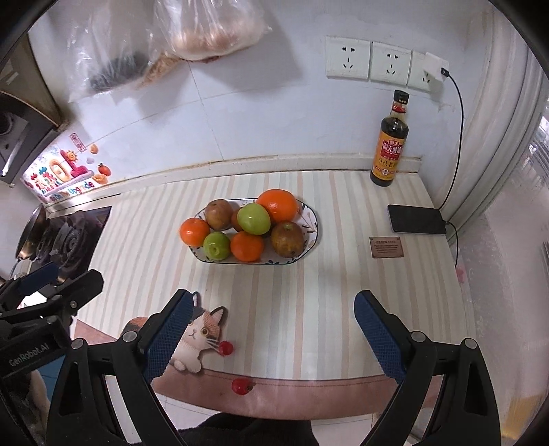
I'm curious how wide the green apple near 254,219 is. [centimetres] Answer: 5.2 cm
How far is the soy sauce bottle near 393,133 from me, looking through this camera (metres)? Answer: 0.352 m
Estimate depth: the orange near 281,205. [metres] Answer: 0.393 m
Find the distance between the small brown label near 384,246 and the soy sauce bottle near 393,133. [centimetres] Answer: 23.9 cm
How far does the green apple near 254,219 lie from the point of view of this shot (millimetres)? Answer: 364 mm
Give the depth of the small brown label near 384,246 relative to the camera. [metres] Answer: 0.399 m
